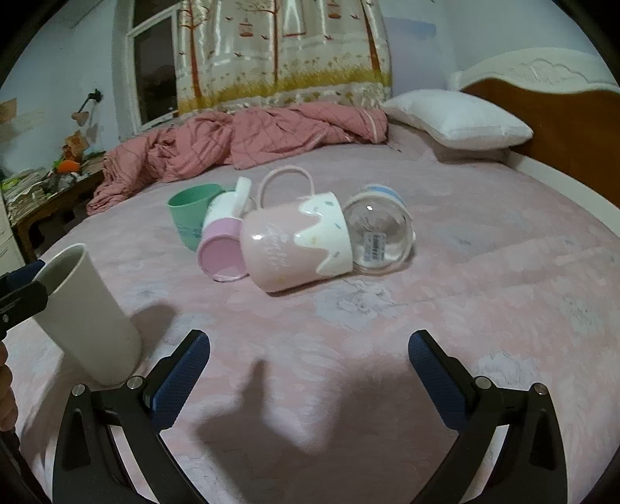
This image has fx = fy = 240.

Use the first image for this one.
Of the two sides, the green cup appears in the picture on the left.
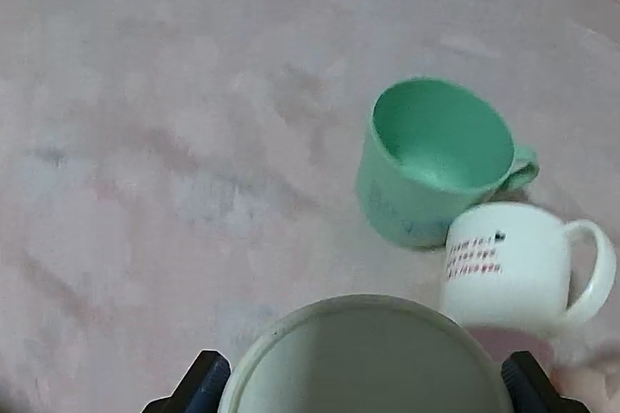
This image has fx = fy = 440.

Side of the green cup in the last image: right.
